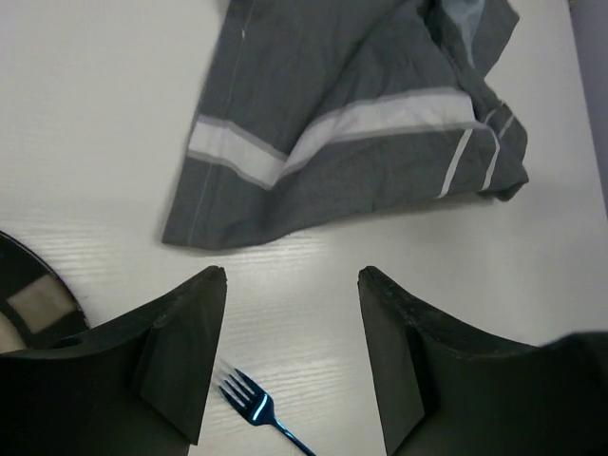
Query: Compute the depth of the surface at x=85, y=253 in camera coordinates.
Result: 241 millimeters
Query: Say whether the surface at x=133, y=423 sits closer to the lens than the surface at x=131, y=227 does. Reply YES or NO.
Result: YES
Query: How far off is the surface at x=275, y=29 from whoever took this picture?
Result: 341 millimeters
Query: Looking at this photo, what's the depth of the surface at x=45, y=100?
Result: 245 millimeters
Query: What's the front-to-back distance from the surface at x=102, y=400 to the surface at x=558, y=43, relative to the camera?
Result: 590 millimeters
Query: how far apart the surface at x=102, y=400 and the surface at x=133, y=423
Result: 15 millimeters
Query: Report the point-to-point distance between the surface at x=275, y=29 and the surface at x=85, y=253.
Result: 253 millimeters
